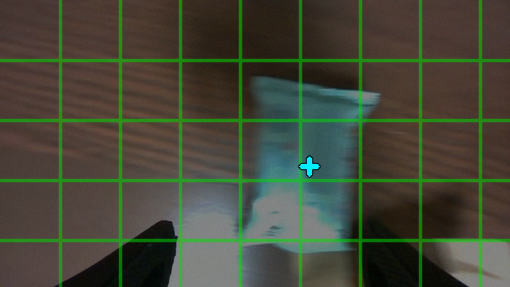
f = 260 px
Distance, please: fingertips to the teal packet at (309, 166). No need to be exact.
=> It measures 10 centimetres.
